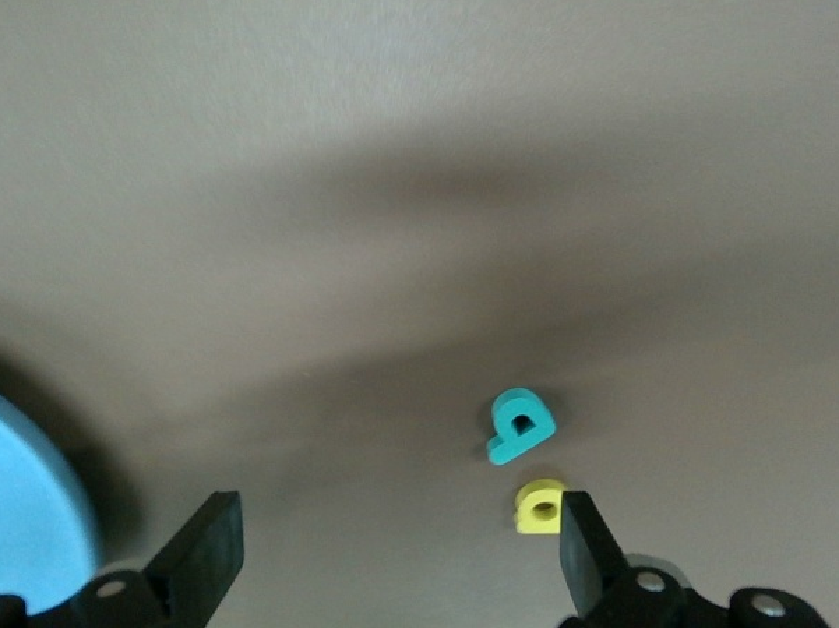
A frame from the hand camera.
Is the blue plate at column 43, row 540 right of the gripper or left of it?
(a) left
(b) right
a
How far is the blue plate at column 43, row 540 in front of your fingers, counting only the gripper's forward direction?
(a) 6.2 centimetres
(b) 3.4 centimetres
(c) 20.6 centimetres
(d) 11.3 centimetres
a
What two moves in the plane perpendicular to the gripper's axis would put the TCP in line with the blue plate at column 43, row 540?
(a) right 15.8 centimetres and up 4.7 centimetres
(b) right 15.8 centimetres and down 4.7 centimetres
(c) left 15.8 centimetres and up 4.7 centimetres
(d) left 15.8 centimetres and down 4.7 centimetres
d
